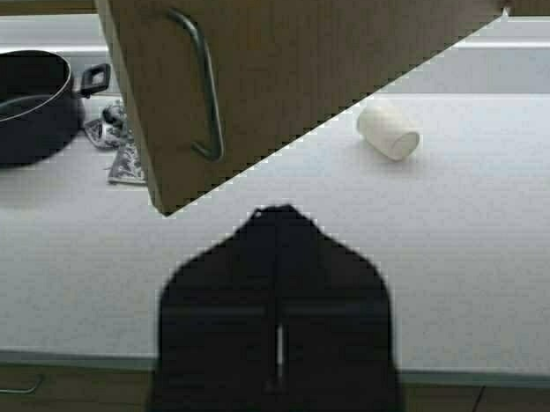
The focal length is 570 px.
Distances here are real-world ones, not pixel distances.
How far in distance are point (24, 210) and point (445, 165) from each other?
0.629 meters

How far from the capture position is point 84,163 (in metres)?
0.908

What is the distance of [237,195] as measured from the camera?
2.750ft

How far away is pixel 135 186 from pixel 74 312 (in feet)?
0.726

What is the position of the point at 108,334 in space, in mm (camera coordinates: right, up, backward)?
(-198, -154, -689)

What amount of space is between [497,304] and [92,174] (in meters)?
0.612

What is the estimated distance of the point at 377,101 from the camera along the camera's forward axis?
88.3cm

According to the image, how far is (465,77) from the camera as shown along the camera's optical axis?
901 mm

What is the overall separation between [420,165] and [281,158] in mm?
215

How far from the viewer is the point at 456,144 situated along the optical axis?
2.924 ft

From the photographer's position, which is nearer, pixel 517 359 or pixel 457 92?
pixel 517 359

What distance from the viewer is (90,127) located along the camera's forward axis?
953 mm

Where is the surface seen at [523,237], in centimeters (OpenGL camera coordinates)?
(33.7, -4.3, -75.5)

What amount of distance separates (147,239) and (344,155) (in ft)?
1.064

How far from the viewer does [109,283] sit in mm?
742

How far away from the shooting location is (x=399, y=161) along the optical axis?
2.848 feet

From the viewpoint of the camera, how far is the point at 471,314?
0.678 m

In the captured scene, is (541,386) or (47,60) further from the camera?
(47,60)

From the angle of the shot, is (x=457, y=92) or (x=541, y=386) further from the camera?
(x=457, y=92)

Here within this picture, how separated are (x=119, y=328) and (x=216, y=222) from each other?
7.75 inches

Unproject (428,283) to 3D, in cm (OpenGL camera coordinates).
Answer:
(19.4, -9.9, -71.2)
